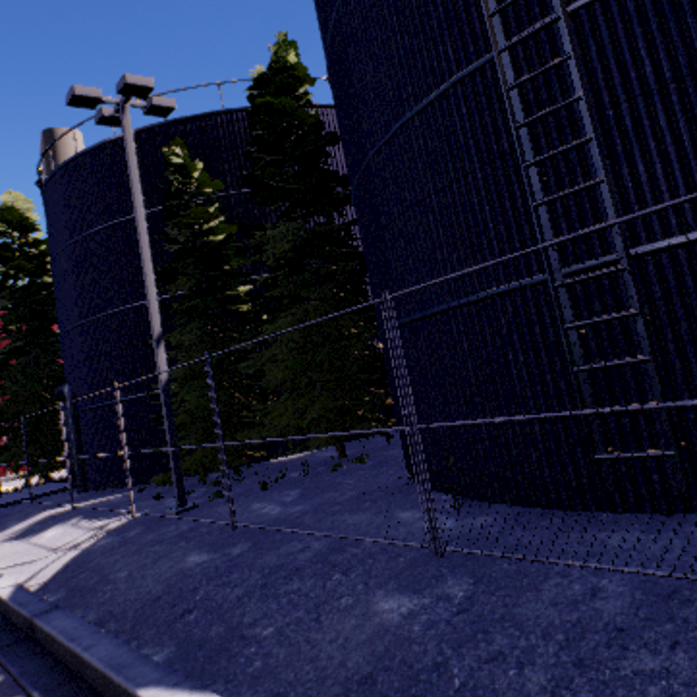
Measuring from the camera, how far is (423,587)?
21.9ft

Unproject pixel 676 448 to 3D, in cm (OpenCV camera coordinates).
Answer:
(347, 103, 636)

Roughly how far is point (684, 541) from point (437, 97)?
6.55 metres

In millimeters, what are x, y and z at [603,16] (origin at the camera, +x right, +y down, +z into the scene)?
(3026, -3941, 6599)

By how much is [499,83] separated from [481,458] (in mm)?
5369

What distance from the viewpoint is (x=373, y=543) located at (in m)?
8.69

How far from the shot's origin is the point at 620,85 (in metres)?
6.58

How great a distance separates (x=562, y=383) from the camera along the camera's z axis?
773 centimetres

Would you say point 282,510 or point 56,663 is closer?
point 56,663

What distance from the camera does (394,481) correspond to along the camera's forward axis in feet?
41.5

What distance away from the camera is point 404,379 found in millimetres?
7509

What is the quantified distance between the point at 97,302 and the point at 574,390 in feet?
64.9

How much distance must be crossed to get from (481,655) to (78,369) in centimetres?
2258

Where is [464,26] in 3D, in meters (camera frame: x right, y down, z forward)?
(1.64, -4.56, 8.07)

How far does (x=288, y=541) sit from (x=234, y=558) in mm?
796

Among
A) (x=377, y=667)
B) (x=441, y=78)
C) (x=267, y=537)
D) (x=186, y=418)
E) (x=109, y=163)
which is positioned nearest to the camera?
(x=377, y=667)

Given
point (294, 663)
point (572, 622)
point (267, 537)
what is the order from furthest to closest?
point (267, 537) → point (294, 663) → point (572, 622)

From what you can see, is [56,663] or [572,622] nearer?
[572,622]

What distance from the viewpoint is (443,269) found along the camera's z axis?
367 inches

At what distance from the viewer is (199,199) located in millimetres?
21656

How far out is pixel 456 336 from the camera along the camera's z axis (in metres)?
9.31

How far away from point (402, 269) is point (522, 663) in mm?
6806

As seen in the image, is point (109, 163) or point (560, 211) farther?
point (109, 163)
